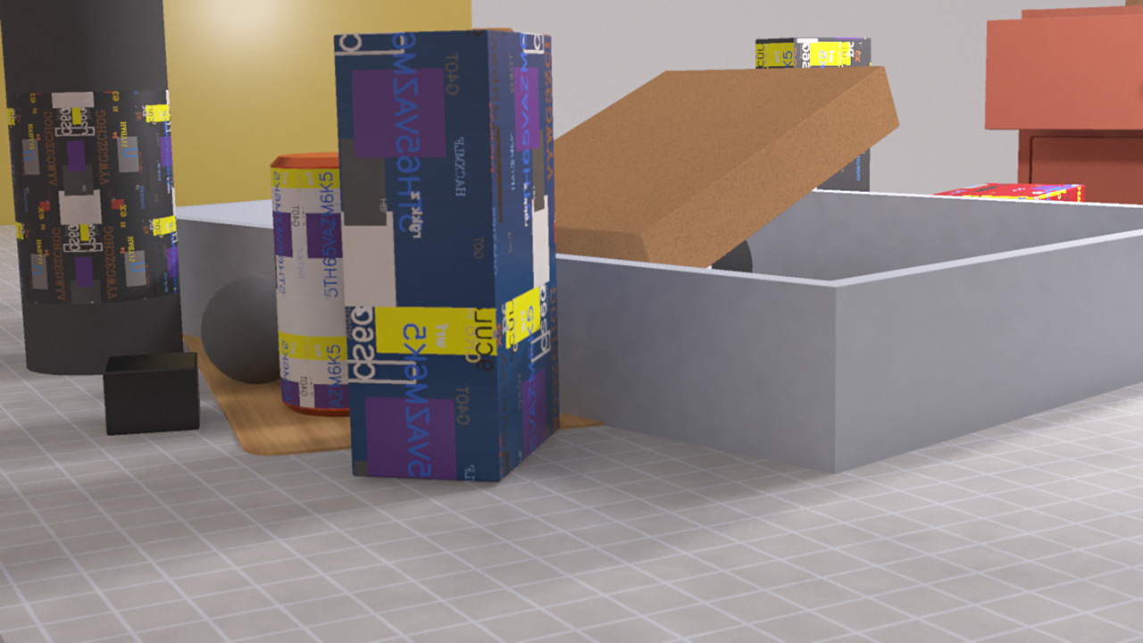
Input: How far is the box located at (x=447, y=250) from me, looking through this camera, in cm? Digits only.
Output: 60.1
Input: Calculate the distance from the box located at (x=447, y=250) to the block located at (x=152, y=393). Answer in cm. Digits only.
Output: 19.3
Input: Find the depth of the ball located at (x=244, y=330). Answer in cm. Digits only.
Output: 79.2
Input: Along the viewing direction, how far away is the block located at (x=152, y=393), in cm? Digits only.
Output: 71.5
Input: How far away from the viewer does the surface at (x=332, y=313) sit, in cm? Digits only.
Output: 72.5
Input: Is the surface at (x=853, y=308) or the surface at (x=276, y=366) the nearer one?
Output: surface at (x=853, y=308)
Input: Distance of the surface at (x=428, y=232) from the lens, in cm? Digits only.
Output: 60.2
